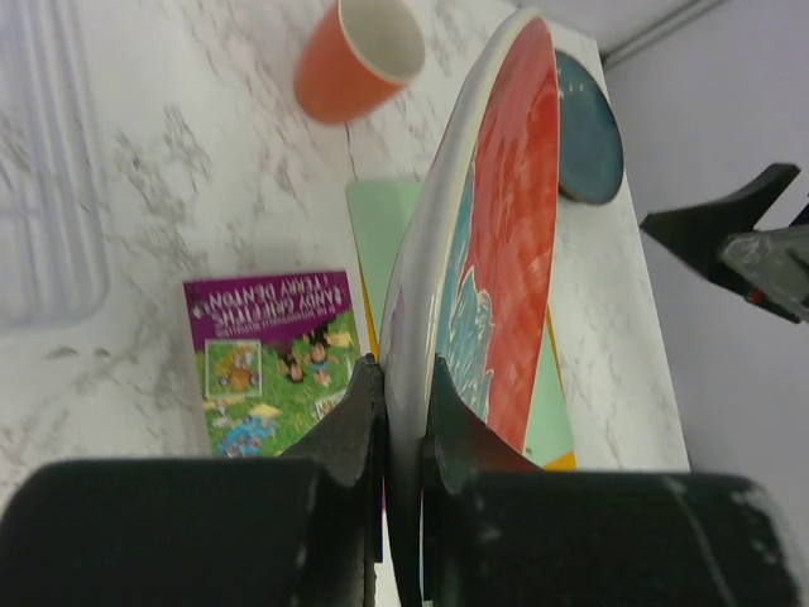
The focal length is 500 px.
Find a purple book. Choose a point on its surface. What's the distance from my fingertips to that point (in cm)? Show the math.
Where the fingertips would meet: pixel (406, 367), depth ≈ 14.9 cm
Purple book: pixel (276, 348), depth ≈ 35.9 cm
Ahead = object depth - fingertip depth = 35.9 - 14.9 = 21.0 cm
Right of the fingertips ≈ -9.6 cm
Down from the fingertips ≈ 1.3 cm
Straight-line distance = √(ahead² + right² + down²) = √(21.0² + (-9.6)² + 1.3²) = 23.1 cm
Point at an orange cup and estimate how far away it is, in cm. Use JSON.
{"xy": [333, 76], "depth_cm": 38.0}
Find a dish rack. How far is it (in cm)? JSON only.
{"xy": [54, 275], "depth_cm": 30.5}
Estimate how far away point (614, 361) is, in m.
0.671
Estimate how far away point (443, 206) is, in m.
0.109
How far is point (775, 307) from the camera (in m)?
0.333
